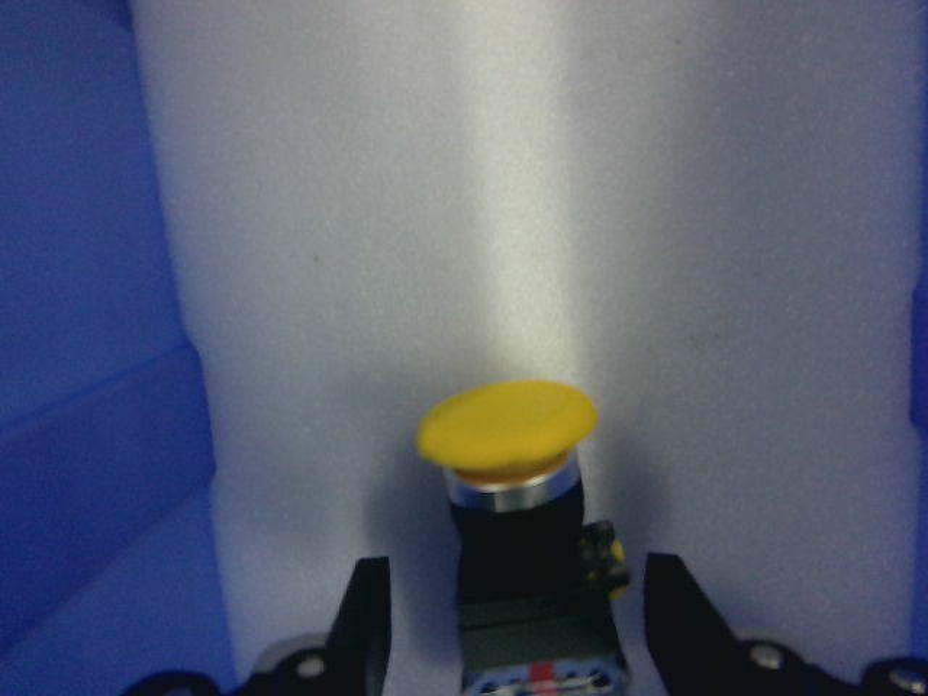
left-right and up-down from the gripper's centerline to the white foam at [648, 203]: Right by 30 mm / up by 91 mm.
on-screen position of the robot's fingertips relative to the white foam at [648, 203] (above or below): Below.
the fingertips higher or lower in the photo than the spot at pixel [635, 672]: Higher.
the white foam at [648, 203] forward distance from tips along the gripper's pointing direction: 7 mm.
